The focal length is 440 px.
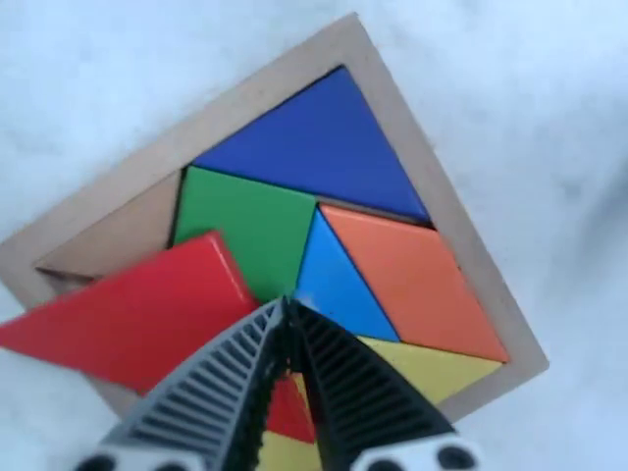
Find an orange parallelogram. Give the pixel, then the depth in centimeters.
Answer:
(413, 281), 13.1 centimeters

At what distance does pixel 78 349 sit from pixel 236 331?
0.054 metres

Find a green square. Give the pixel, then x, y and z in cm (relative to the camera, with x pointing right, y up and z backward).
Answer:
(241, 231), at (-2.0, 0.1, -12.5)

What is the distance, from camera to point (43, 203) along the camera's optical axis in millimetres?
128

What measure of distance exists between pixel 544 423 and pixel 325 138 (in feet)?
0.394

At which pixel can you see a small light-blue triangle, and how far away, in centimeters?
(339,285), 13.0 centimeters

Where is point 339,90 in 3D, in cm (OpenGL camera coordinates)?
(0.7, 3.8, -11.8)

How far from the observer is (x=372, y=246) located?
12.8 centimetres

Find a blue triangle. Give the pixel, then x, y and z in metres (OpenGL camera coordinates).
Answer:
[314,137], at (0.000, 0.026, -0.120)

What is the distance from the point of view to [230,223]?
125 millimetres

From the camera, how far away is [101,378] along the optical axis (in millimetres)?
133

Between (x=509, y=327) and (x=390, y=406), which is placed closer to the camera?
(x=390, y=406)

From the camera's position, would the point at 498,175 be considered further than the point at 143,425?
Yes

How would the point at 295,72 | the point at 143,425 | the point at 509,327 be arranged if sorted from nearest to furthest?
the point at 143,425, the point at 295,72, the point at 509,327

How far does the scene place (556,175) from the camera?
5.28 inches

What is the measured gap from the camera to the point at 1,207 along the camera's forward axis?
5.04 inches

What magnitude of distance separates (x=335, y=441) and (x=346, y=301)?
52 millimetres

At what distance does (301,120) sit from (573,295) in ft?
0.334

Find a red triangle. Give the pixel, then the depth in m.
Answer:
(137, 318), 0.126 m

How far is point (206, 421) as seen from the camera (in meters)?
0.084

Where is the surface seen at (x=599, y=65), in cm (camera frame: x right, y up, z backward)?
(8.3, 4.9, -12.9)

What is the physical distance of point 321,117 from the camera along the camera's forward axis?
0.390ft

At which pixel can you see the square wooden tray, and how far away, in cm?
(438, 195), 12.5 cm
